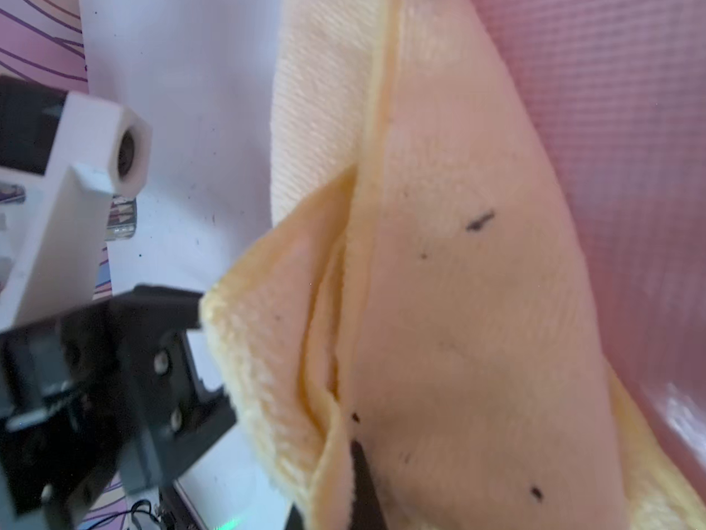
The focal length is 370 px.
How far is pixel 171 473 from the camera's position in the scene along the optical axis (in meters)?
0.149

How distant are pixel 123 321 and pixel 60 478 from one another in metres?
0.051

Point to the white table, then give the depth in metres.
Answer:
(186, 60), 0.251 metres

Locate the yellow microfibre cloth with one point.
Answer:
[482, 322]

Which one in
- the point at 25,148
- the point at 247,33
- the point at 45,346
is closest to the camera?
the point at 45,346

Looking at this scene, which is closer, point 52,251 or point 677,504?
point 677,504

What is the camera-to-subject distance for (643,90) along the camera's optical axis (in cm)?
8.8

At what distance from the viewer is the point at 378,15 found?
0.091 metres

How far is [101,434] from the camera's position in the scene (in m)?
0.149

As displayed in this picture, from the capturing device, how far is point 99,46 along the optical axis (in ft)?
1.245

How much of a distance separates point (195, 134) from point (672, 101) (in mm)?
259

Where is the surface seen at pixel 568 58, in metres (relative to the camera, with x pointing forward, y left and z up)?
(0.097, -0.057, 0.051)

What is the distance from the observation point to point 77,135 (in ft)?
0.464

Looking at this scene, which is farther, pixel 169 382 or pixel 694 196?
pixel 169 382

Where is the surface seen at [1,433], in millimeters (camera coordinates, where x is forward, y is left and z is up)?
(120, 111, -50)

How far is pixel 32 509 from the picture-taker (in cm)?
12.0

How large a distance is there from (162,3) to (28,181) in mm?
196

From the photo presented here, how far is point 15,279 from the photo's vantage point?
13.5cm

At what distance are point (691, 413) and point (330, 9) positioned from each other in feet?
0.441
